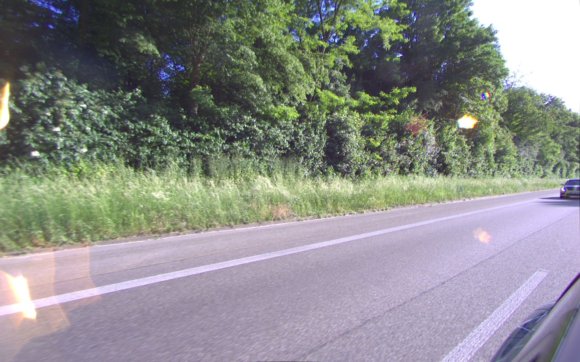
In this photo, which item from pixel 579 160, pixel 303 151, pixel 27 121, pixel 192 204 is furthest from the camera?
pixel 579 160

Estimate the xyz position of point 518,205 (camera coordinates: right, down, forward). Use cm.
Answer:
(1177, 138, 1518)

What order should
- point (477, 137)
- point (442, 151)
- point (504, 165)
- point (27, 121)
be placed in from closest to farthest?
point (27, 121) < point (442, 151) < point (477, 137) < point (504, 165)

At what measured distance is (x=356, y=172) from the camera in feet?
67.8

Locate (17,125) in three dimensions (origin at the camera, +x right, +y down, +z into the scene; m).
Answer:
(-8.78, -1.63, 9.79)

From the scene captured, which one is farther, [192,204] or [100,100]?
[100,100]

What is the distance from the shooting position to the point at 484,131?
3286cm

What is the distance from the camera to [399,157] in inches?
871

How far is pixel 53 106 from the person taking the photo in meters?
9.41

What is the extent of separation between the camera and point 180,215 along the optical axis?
7.99 meters

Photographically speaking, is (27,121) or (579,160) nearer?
(27,121)

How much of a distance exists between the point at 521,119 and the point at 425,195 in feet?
156

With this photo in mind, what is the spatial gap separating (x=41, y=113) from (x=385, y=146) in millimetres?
18398

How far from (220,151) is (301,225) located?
19.6ft

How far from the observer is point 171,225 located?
7.82 m

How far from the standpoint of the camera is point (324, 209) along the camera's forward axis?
447 inches

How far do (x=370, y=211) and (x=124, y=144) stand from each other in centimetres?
1018

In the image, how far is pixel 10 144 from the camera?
9.59m

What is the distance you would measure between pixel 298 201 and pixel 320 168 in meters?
7.95

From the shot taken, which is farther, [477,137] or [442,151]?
[477,137]

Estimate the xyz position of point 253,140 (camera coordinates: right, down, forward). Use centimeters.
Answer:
(-157, -172, 1446)

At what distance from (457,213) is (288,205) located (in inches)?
267

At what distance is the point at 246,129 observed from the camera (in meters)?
14.1
